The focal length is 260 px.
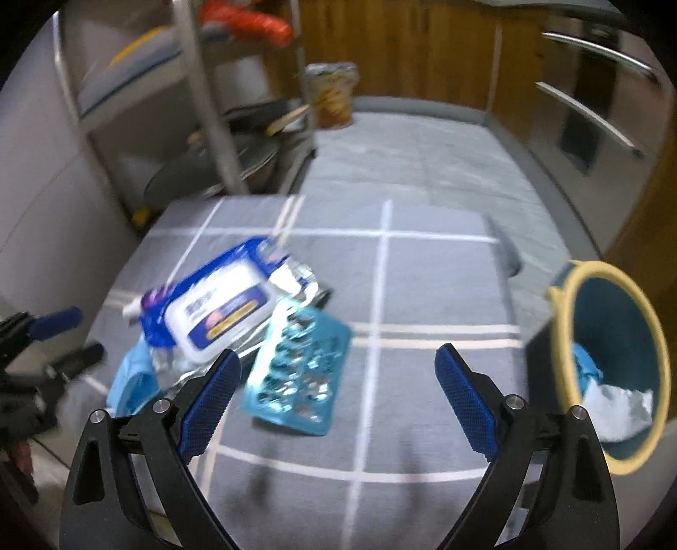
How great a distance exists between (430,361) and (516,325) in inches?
3.87

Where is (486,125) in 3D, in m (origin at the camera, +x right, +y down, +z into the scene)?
(0.827, -0.863, 1.103)

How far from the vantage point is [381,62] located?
37.60 inches

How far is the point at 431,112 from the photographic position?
113.6cm

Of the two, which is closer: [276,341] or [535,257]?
[276,341]

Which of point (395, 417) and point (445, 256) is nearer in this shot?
point (395, 417)

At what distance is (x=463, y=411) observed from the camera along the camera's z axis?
0.077 metres

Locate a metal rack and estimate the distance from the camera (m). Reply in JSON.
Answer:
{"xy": [203, 105], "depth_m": 0.263}

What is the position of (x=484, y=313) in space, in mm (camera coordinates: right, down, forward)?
(139, 32, 221)

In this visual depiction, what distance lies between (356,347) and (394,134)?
107.6 centimetres

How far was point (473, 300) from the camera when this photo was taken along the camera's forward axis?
0.232 m

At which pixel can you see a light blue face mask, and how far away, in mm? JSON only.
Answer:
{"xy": [130, 385], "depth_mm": 161}

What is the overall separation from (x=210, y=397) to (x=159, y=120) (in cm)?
84.2

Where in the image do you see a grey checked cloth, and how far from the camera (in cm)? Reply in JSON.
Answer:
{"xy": [423, 288], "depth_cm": 24.6}

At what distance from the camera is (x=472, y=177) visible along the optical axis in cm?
77.9

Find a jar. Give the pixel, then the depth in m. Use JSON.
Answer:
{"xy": [334, 97], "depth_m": 0.932}

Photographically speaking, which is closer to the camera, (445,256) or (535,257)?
(445,256)

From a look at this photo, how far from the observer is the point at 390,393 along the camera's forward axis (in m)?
0.190

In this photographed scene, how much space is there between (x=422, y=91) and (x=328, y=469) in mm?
1498

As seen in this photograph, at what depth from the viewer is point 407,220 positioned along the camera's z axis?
0.305m

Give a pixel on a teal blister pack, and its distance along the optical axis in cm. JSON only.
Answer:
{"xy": [300, 380], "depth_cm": 18.1}

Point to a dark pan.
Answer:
(237, 156)

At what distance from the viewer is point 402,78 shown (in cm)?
101.0
